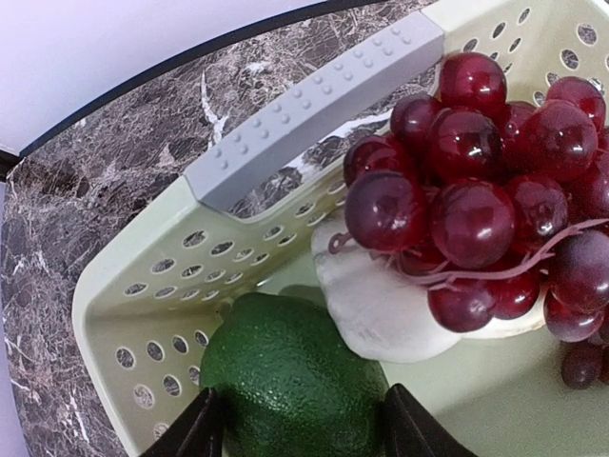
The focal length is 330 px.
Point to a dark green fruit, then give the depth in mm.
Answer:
(285, 367), 88 mm

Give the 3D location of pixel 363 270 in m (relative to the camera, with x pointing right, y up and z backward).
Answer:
(0.022, -0.013, -0.103)

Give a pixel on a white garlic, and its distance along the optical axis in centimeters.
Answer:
(376,309), 9.5 centimeters

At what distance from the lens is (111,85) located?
234mm

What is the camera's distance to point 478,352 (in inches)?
4.86

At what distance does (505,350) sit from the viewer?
4.71 inches

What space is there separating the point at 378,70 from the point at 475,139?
29 millimetres

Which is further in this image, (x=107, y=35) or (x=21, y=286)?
(x=21, y=286)

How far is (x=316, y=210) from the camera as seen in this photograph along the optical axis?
125 mm

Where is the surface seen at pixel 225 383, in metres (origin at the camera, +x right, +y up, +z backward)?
(-0.022, -0.047, -0.091)

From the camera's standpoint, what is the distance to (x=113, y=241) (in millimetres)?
86

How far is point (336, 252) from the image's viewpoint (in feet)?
0.36

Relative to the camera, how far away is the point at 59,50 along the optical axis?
0.19 meters

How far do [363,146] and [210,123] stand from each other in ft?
0.42

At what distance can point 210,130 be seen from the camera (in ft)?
0.61

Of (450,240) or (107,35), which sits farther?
(107,35)

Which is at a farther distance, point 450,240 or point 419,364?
point 419,364

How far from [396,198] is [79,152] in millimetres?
259

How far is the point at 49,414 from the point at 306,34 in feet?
1.18
